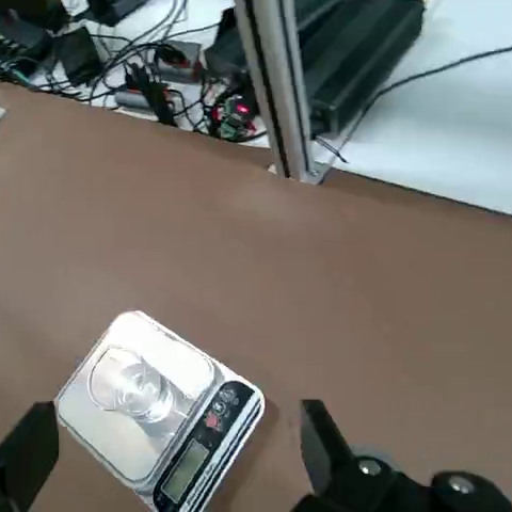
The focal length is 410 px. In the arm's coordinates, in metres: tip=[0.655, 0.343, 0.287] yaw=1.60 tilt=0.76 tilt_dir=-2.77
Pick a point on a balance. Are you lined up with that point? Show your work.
Balance: at (185, 456)
Where the gripper would land, going straight down: (291, 477)
Gap right in the image ≈ -0.097 m
Gap up in the image ≈ 0.020 m
Image right, in the arm's axes = (cos(yaw), sin(yaw)) = (cos(1.60), sin(1.60)) = (-0.029, 1.000)
Image up, in the arm's axes = (-sin(yaw), cos(yaw)) = (-1.000, -0.029)
Move = gap right × image right + gap up × image up = -0.097 × (-0.029, 1.000) + 0.020 × (-1.000, -0.029) = (-0.017, -0.098) m
Goal = tip + move = (0.655, 0.343) + (-0.017, -0.098) = (0.638, 0.245) m
Distance to move = √((-0.017)² + (-0.098)²) = 0.099 m
Lined up (within 0.02 m)? 0.099 ≥ 0.02, so no
